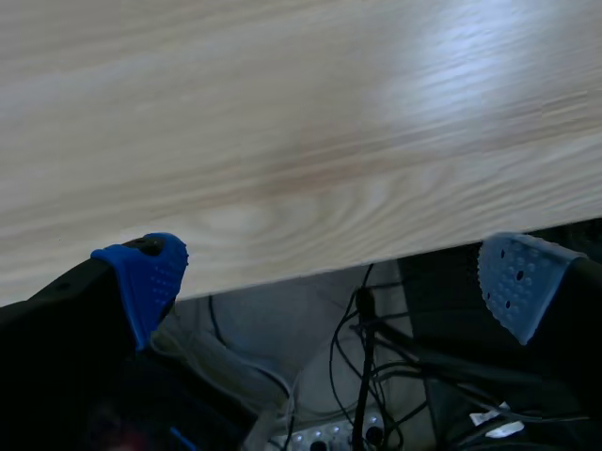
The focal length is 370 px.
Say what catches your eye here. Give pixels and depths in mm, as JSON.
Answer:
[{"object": "power strip", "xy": [337, 436], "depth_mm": 831}]

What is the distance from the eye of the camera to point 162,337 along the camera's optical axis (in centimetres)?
92.6

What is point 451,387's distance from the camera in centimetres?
34.1

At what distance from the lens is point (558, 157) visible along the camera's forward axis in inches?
5.98

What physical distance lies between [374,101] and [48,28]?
0.17 metres

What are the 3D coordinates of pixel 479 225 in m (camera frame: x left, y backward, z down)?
(-0.073, -0.153, -0.003)

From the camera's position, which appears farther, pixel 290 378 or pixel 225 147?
pixel 290 378

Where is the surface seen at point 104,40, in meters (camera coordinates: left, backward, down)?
(0.097, -0.179, -0.094)

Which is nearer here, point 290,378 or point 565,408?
point 565,408

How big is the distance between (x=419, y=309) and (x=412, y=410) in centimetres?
58.7

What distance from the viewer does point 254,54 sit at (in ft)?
0.56

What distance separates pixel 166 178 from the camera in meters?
0.17

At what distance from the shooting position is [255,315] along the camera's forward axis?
91.2 cm

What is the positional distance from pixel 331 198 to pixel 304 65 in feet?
0.21

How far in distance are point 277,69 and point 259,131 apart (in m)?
0.03

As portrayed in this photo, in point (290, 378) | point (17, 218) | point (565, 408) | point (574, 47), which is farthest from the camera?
point (290, 378)

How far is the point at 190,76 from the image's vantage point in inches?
6.79

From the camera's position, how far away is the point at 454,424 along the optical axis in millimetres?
359
